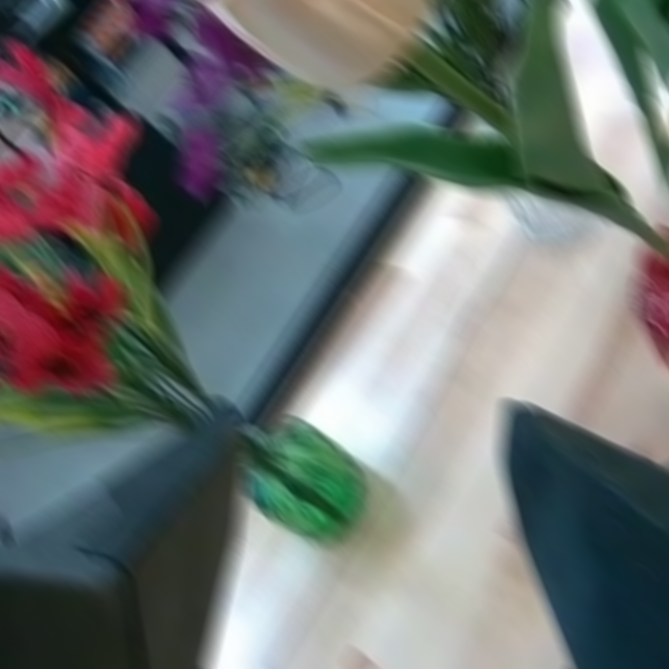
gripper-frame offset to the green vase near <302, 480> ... 2.0cm left, 18.1cm down, 25.3cm forward
